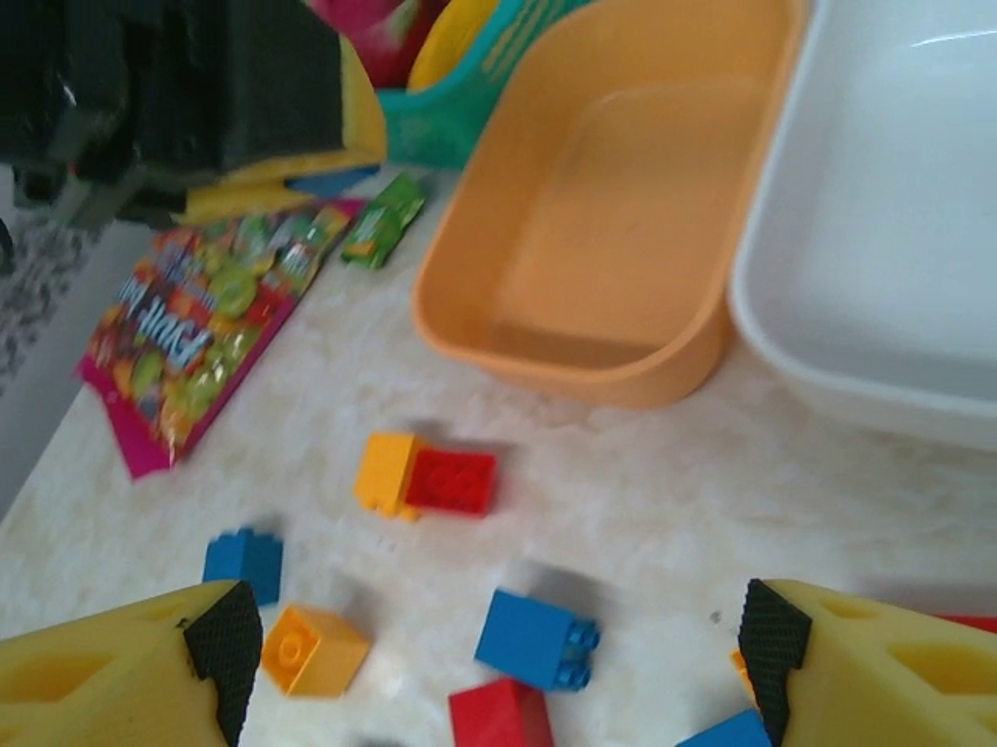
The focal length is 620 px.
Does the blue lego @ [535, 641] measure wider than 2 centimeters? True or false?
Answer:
true
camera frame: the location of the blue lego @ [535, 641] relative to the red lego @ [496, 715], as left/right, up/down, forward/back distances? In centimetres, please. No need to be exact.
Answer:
right by 2, up by 3, forward by 0
